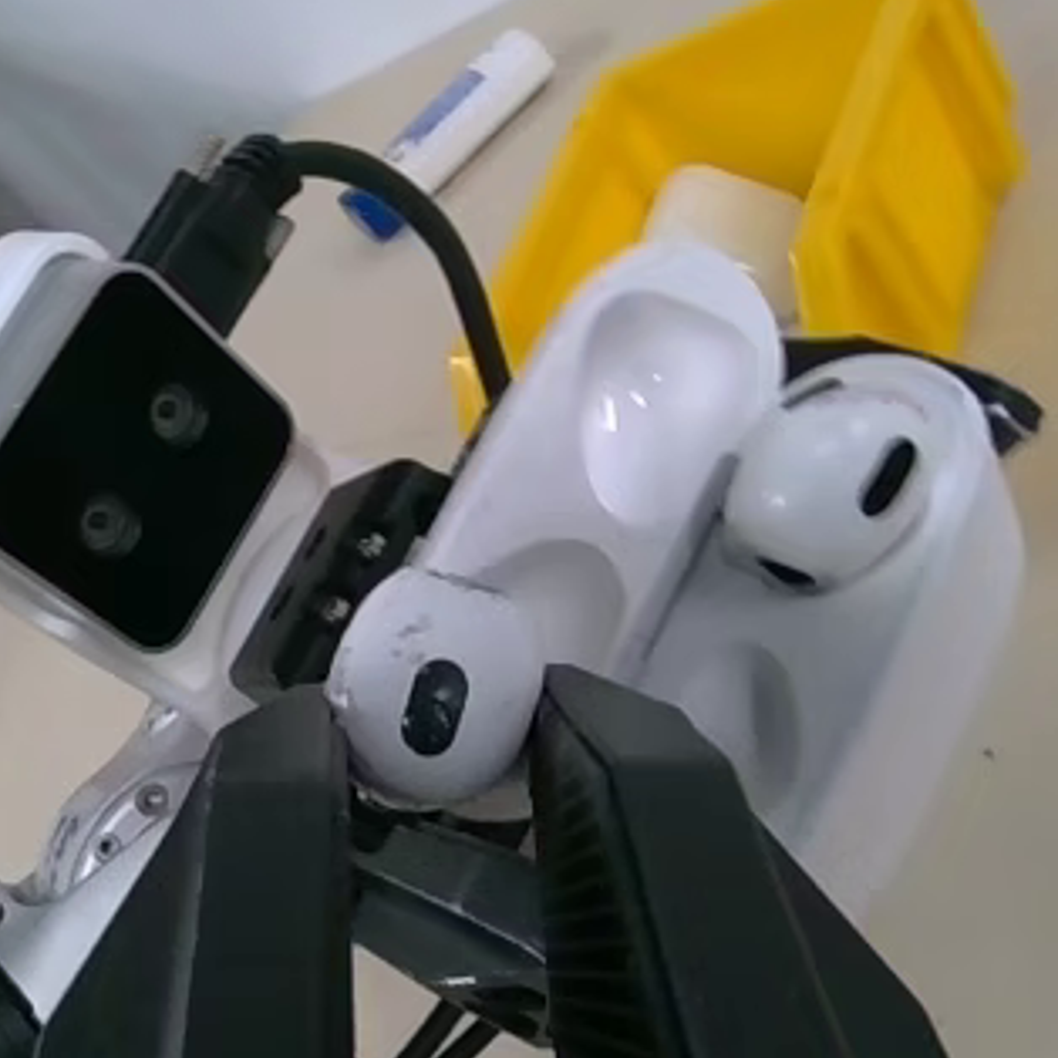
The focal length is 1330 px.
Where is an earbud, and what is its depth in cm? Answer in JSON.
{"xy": [432, 685], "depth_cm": 9.9}
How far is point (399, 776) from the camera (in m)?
0.10
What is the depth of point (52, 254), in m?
0.18
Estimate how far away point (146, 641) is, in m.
0.19
